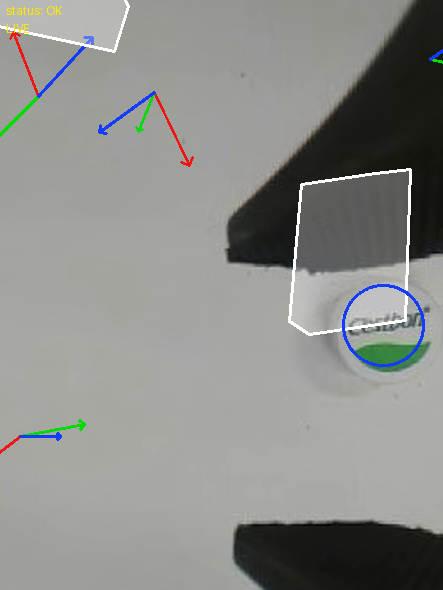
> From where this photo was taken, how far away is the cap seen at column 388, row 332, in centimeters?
25.3
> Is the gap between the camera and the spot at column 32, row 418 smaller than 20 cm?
No.
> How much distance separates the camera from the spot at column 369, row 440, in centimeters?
26.4
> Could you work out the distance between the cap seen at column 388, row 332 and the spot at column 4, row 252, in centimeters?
11.9
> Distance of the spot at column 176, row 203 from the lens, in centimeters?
25.8
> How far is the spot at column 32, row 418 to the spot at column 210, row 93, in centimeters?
11.4
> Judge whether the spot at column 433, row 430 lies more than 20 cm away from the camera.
Yes.
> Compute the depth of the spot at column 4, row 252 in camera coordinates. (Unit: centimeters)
25.8
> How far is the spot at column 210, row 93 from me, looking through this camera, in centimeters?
25.6
